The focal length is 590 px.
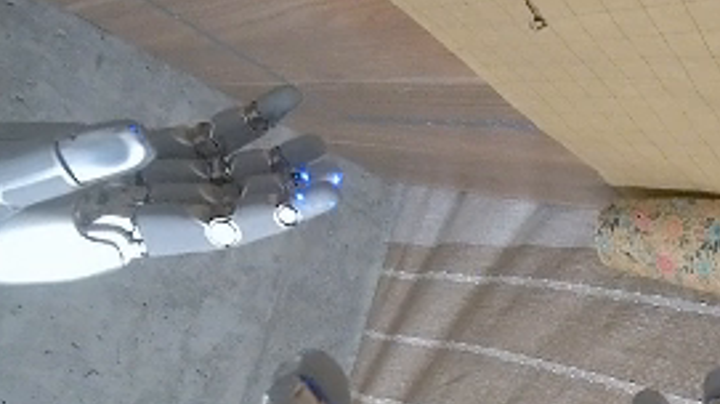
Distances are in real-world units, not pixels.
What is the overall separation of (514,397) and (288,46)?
1.605 ft

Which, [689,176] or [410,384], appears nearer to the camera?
[689,176]

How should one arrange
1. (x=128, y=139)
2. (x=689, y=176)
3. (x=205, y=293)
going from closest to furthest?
1. (x=128, y=139)
2. (x=689, y=176)
3. (x=205, y=293)

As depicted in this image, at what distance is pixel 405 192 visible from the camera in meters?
1.095

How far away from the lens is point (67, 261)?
33.2 cm

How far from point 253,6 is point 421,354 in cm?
53.7

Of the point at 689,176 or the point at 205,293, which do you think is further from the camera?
the point at 205,293

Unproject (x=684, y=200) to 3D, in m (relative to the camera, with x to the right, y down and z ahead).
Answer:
(0.337, -0.008, 0.569)

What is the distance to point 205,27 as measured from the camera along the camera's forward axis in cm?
74.2

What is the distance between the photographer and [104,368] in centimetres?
86.4

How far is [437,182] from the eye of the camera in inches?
39.88

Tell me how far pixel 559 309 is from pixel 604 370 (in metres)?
0.111

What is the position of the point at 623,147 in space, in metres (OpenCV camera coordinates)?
(0.249, -0.051, 0.539)

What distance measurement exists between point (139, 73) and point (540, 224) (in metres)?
0.568

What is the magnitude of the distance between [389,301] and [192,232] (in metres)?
0.747

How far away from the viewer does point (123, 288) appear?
0.877m

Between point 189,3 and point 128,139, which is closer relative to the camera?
point 128,139

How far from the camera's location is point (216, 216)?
330 mm

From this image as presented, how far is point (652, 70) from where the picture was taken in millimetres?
397

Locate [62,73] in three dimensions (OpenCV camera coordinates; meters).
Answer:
(-0.342, -0.130, 0.898)

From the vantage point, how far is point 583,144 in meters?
0.578

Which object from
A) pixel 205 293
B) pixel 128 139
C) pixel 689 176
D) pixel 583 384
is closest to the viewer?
pixel 128 139

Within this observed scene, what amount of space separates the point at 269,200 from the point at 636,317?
54.1 cm
